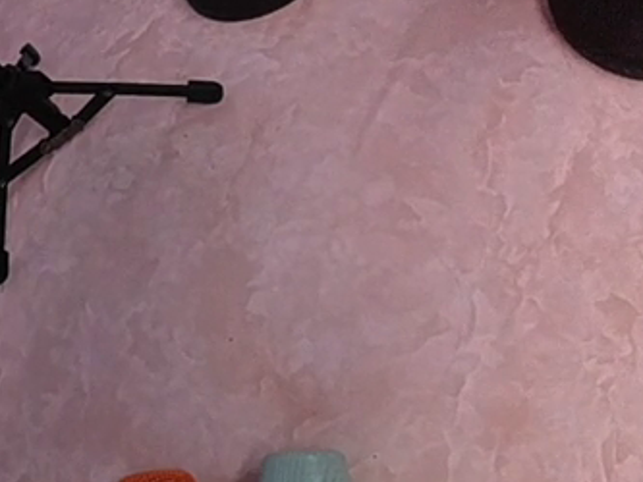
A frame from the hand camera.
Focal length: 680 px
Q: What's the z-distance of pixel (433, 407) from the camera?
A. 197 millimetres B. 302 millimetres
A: B
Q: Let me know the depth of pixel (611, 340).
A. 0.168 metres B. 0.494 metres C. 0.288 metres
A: C
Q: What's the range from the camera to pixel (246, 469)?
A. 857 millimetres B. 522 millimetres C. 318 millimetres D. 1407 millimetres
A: C
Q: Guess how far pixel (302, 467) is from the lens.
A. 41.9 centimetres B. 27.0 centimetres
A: B
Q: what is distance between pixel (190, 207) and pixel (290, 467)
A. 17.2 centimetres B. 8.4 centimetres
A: A
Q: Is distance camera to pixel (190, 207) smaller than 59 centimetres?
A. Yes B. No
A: A
